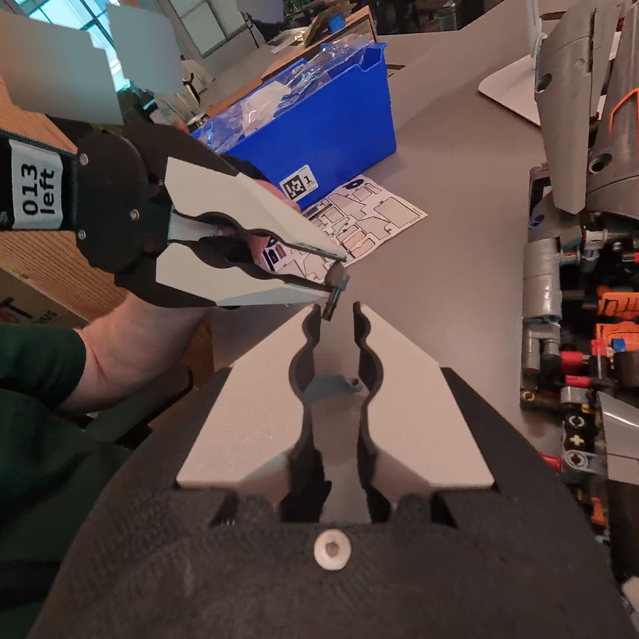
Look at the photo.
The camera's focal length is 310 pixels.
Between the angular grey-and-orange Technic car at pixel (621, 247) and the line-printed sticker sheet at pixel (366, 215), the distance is 23.3 centimeters.
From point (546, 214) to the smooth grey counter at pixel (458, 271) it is 7.1 centimeters.
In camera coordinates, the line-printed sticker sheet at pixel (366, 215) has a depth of 33.8 centimeters.
